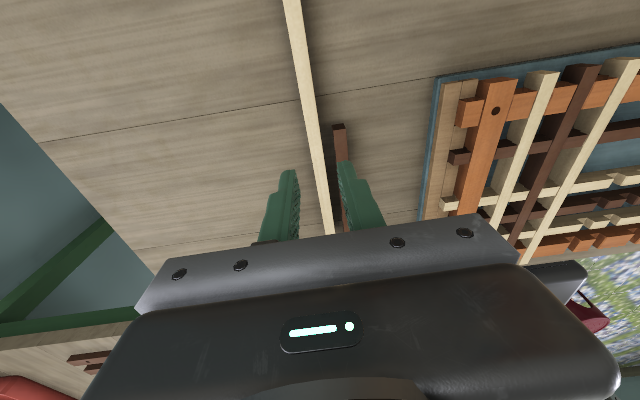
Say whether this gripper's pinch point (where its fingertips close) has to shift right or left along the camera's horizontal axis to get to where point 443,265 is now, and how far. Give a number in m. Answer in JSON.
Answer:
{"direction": "right", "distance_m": 0.035}

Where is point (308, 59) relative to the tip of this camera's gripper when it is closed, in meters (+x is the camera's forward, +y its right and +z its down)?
(0.011, -0.007, -0.092)

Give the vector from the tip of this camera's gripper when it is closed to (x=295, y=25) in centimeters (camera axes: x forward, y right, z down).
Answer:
(-0.1, -1.6, -10.9)

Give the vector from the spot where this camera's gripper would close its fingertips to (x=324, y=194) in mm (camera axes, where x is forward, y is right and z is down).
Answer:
(81, 6, 10)

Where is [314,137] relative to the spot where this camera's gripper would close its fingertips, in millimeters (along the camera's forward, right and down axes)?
(45, -4, -42)

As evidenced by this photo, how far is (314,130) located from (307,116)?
0.014 meters

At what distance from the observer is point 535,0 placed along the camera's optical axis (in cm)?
17.5

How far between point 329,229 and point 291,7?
8.19 inches

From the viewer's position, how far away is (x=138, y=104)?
0.202 metres

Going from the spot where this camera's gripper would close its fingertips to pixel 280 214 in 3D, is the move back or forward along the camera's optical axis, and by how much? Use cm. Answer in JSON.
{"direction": "back", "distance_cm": 4.9}

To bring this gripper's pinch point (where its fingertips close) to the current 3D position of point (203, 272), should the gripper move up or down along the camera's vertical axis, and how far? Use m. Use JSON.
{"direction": "down", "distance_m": 0.040}

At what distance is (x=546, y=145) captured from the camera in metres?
0.214

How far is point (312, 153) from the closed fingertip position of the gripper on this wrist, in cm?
6.1

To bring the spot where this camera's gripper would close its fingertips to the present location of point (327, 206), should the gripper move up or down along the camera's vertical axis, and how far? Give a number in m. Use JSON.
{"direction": "down", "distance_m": 0.024}

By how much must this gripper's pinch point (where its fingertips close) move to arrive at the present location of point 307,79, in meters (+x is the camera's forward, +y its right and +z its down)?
(0.018, -0.009, -0.081)

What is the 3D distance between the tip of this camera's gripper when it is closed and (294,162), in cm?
8.5

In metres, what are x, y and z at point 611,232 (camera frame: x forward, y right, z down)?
(0.297, 0.384, 0.043)

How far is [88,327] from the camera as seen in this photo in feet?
1.456

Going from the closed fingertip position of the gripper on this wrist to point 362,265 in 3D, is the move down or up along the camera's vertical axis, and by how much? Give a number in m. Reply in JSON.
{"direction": "down", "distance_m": 0.035}
